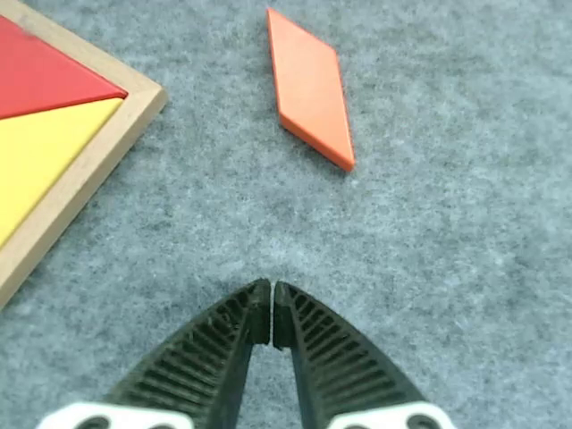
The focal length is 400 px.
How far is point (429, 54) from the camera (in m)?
0.17
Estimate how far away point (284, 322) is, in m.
0.11
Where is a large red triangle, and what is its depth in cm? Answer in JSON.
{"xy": [42, 79], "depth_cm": 15.7}
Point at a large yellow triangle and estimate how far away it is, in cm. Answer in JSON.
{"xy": [40, 143], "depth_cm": 15.0}
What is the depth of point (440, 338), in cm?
13.8
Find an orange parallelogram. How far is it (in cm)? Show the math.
Pixel: (313, 112)
Endpoints: (277, 95), (342, 84)
Apparent size = sqrt((342 - 277)^2 + (95 - 84)^2) = 66 px
Actual size ≈ 2.5 cm
Distance from the camera = focal length * actual size / apparent size = 400 * 2.5 / 66 = 15.2 cm
